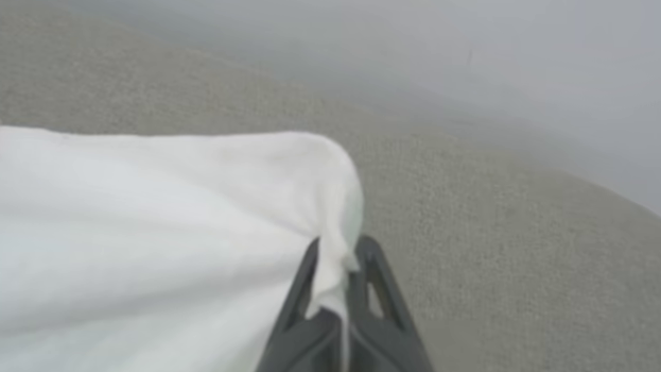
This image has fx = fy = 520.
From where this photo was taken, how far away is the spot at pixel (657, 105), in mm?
452 millimeters
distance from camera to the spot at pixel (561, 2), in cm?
39.9 centimeters
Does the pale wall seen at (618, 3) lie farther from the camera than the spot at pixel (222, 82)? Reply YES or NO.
YES
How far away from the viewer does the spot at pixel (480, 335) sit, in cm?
26.2 centimeters
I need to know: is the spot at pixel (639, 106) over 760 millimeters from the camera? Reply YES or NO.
NO
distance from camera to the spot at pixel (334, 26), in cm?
45.5 centimeters
